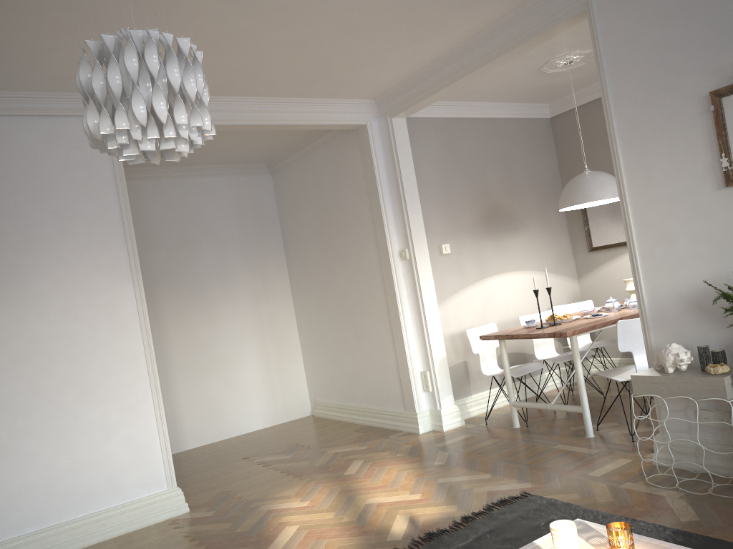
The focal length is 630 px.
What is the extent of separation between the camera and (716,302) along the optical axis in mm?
3196

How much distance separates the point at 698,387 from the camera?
3.02 m

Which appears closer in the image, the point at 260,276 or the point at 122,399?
the point at 122,399

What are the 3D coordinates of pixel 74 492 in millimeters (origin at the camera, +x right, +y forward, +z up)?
(-1782, 3877, -1274)

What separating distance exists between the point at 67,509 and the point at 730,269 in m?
3.94

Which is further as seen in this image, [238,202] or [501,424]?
[238,202]

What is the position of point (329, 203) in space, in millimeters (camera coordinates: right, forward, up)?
(-349, 6003, 769)

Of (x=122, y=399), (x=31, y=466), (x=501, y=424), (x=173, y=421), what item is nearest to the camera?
(x=31, y=466)

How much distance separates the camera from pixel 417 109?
201 inches

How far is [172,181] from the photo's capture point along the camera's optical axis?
6381 mm

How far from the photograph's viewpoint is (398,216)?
534 centimetres

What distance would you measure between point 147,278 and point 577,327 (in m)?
4.01

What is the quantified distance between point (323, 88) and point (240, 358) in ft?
10.0

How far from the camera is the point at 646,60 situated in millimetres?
3331

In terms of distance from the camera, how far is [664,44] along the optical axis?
3238 millimetres

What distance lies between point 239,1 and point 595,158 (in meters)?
4.10

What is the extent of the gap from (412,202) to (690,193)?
2.41m

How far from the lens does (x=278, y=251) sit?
22.7ft

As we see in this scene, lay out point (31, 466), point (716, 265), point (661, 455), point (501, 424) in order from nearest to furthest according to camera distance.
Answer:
point (716, 265) → point (661, 455) → point (31, 466) → point (501, 424)

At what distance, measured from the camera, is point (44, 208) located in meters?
3.94

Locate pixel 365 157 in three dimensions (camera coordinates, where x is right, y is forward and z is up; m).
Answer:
(-0.01, 5.38, 1.08)

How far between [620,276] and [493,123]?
1.90 m
